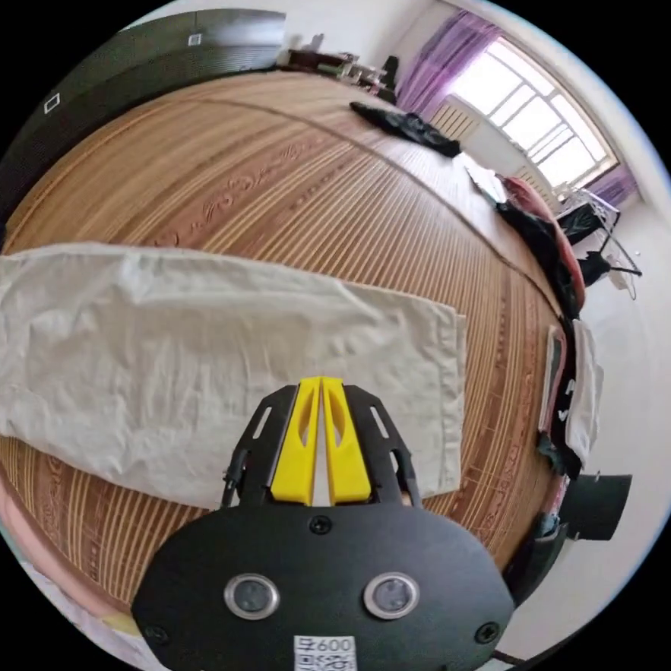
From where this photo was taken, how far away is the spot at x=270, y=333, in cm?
19.9cm.
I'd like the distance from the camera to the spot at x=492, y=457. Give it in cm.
25.3cm.
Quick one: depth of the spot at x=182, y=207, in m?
0.213m.
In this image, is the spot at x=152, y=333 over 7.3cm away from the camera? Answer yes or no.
Yes.
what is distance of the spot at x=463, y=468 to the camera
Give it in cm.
23.1cm.
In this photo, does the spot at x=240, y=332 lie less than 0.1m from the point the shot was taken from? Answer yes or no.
No.
